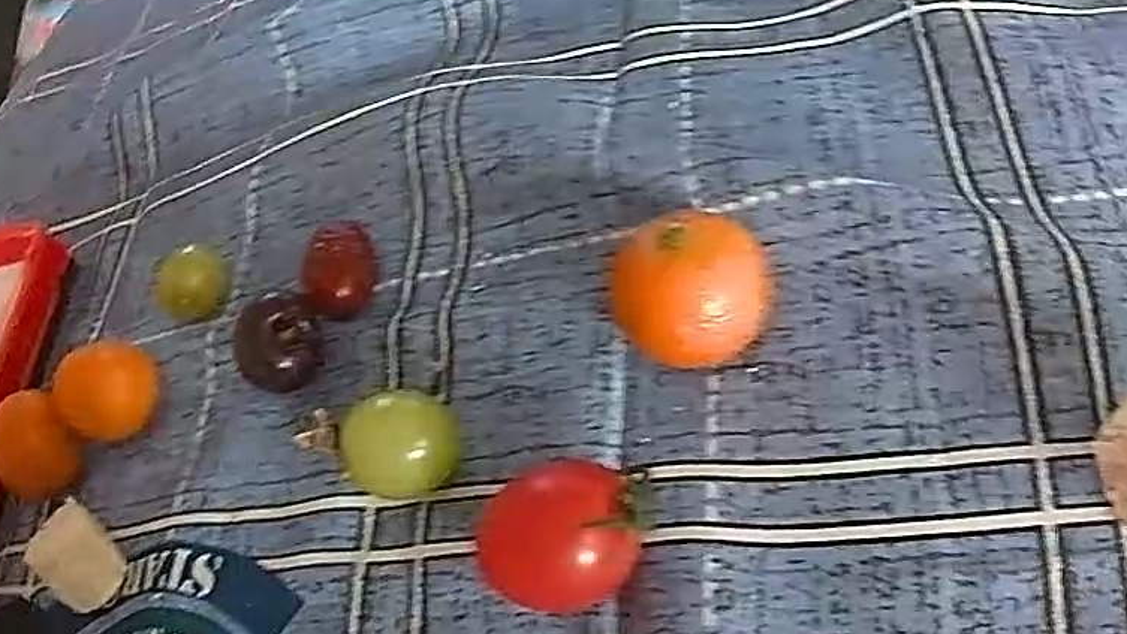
> Am I right that the red tomato is wider than 2 centimetres? Return a boolean.
true
> depth of the red tomato
roughly 17.5 centimetres
> How far is the blue plaid tablecloth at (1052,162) from the red tomato at (559,534)?
roughly 15.0 centimetres
> what is distance of the blue plaid tablecloth to the camera
roughly 20.4 centimetres
